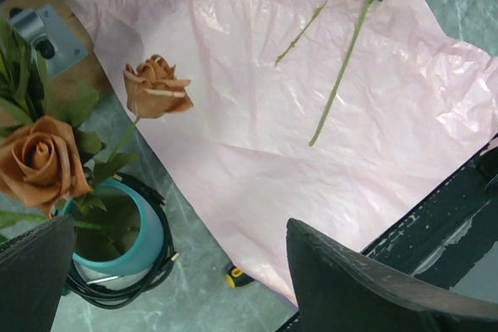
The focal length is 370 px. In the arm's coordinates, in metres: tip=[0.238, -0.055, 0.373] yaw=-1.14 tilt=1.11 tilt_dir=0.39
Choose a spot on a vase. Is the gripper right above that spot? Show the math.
Vase: pixel (123, 262)
Where the gripper would land: (166, 253)
Error right in the image ≈ -0.037 m
Error up in the image ≈ -0.013 m
Image right, in the arm's axes = (cos(yaw), sin(yaw)) = (cos(-1.14), sin(-1.14)) = (0.418, -0.909)
Image up, in the arm's axes = (-sin(yaw), cos(yaw)) = (0.909, 0.418)
Move = error right * image right + error up * image up = -0.037 * (0.418, -0.909) + (-0.013) * (0.909, 0.418) = (-0.027, 0.028) m
Goal = tip + move = (0.238, -0.055) + (-0.027, 0.028) = (0.211, -0.027) m
Length of the move = sqrt((-0.027)^2 + 0.028^2) = 0.039 m
Lined up (within 0.02 m)? 0.039 >= 0.02, so no
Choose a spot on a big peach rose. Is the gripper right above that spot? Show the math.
Big peach rose: pixel (39, 178)
Where the gripper would land: (166, 253)
Error right in the image ≈ -0.068 m
Error up in the image ≈ 0.026 m
Image right, in the arm's axes = (cos(yaw), sin(yaw)) = (cos(-1.14), sin(-1.14)) = (0.418, -0.909)
Image up, in the arm's axes = (-sin(yaw), cos(yaw)) = (0.909, 0.418)
Move = error right * image right + error up * image up = -0.068 * (0.418, -0.909) + 0.026 * (0.909, 0.418) = (-0.005, 0.073) m
Goal = tip + move = (0.238, -0.055) + (-0.005, 0.073) = (0.233, 0.018) m
Length of the move = sqrt((-0.005)^2 + 0.073^2) = 0.073 m
Lined up (within 0.02 m)? 0.073 >= 0.02, so no
